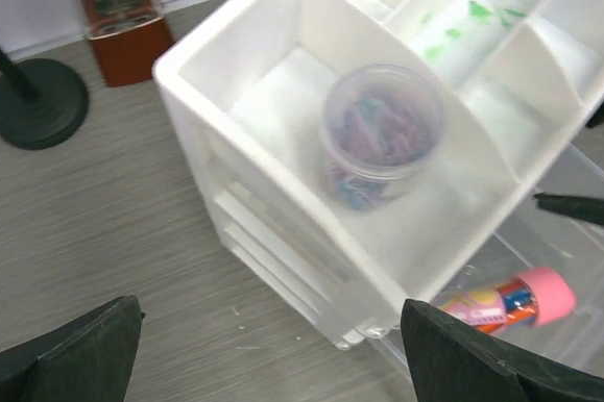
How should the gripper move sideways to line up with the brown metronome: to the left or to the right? Left
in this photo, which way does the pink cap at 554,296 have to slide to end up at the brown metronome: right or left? Left
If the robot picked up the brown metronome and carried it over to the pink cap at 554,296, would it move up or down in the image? Down
